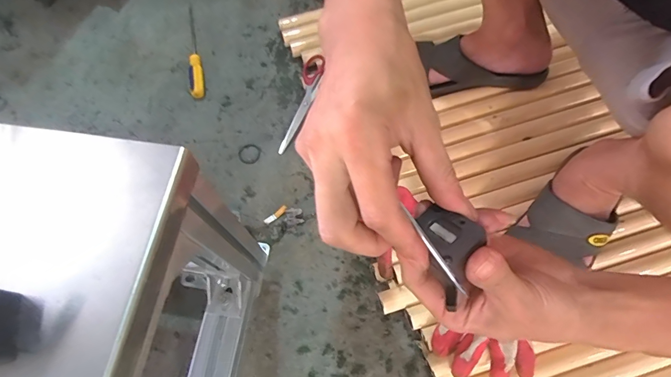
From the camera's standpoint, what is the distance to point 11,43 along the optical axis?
2.337ft

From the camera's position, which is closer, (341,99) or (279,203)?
(341,99)

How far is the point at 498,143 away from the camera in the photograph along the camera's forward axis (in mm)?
555

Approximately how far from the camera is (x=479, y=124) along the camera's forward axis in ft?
1.85

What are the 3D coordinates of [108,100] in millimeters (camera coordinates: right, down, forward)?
(-400, -156, 669)

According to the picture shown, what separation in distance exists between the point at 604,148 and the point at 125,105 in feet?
2.38

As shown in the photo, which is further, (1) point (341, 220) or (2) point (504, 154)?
(2) point (504, 154)

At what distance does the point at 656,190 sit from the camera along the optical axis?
0.887 feet

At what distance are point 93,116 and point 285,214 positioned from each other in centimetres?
39.6

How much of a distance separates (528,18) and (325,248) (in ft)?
1.38

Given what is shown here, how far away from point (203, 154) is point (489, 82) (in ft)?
1.55

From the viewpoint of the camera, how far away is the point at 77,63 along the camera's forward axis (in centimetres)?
69.8

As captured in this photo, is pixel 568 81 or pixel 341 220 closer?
pixel 341 220

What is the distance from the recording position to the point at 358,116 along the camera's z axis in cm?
17.6

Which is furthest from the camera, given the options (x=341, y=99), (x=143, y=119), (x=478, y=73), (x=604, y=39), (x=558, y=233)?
(x=143, y=119)

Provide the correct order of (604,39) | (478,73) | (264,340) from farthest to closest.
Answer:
(478,73) → (264,340) → (604,39)

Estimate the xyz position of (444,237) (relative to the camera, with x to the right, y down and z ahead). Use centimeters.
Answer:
(6.1, 2.7, 21.1)

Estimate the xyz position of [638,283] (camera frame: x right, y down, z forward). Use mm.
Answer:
(206, 65, 258)

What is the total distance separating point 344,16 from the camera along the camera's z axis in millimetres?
220

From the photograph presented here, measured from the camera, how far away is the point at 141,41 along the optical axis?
2.305 feet

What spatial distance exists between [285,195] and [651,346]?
1.488 feet

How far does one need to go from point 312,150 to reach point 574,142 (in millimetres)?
517

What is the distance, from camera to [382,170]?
0.592 ft
